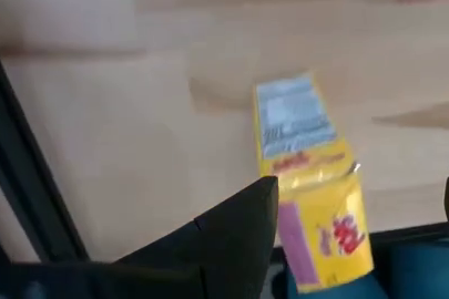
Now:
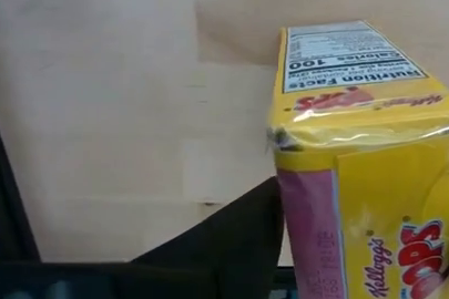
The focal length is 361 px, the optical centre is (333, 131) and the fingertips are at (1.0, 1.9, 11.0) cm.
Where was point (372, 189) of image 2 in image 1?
[313, 208]
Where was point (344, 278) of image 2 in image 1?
[307, 253]
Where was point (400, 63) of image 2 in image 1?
[325, 128]
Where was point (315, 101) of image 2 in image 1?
[281, 165]
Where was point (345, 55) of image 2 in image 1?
[295, 123]
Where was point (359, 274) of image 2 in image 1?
[316, 246]
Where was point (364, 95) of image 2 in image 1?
[305, 159]
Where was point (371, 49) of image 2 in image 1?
[309, 115]
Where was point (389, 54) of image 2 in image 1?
[318, 121]
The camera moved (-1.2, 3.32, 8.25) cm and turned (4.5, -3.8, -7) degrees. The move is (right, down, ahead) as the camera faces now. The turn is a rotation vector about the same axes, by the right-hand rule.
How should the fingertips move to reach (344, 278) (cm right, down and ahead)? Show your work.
In image 1: (307, 253)
Lens distortion: small
With the camera's turn undone = (307, 253) rotated by (-4.5, 3.8, 7) degrees = (314, 282)
Parallax in x = 314 - 344 = -30 px
Pixels from centre = 314 - 333 = -19 px
Depth = (focal length · move right - pixels from centre · move ahead) / parallax = (361 · (-1.2) - (-19) · 8.25) / (-30) = (-433.2 - (-156.75)) / (-30) = -276.45 / (-30) = 9.2 cm
Right of the camera = (x - centre x) · depth / focal length = (344 - 333) · 9.2 / 361 = 0.3 cm
Down from the camera = (y - centre y) · depth / focal length = (278 - 131) · 9.2 / 361 = 3.7 cm
Offset = (right, down, depth) - fingertips = (0.3, 3.7, 9.2) - (1.0, 1.9, 11.0) = (-0.7, 1.8, -1.8) cm
Is that point where the fingertips would close? maybe
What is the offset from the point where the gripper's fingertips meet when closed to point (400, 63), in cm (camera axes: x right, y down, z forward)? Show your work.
In image 1: (325, 128)
Lens distortion: small
With the camera's turn undone = (325, 128) rotated by (-4.5, 3.8, 7) degrees = (348, 157)
Parallax in y = 157 - 63 = 94 px
Pixels from centre = 157 - 131 = 26 px
Depth = (focal length · move down - pixels from centre · move ahead) / parallax = (361 · 3.32 - 26 · 8.25) / 94 = (1198.52 - 214.5) / 94 = 984.02 / 94 = 10.5 cm
Right of the camera = (x - centre x) · depth / focal length = (400 - 333) · 10.5 / 361 = 1.9 cm
Down from the camera = (y - centre y) · depth / focal length = (63 - 131) · 10.5 / 361 = -2.0 cm
Offset = (right, down, depth) - fingertips = (1.9, -2.0, 10.5) - (1.0, 1.9, 11.0) = (0.9, -3.9, -0.5) cm
Is that point where the fingertips would close? no
